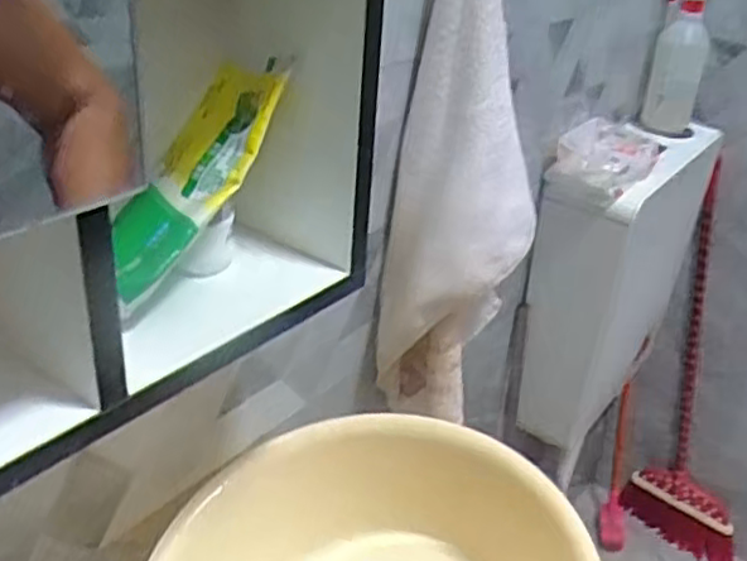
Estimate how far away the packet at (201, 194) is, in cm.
45.8
